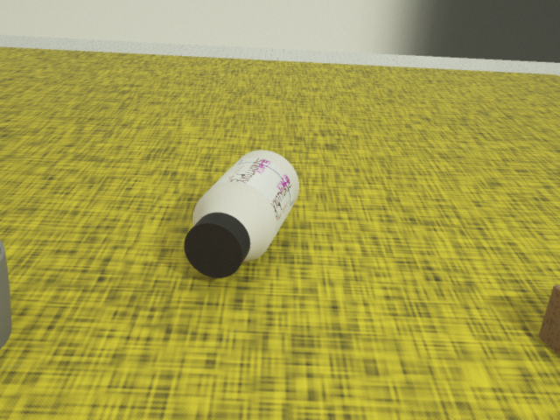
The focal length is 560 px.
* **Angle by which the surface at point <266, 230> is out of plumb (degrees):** 8
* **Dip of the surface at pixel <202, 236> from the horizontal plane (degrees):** 90
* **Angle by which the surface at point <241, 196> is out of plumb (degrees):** 59
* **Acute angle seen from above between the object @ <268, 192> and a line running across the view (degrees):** 75
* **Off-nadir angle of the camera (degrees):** 65
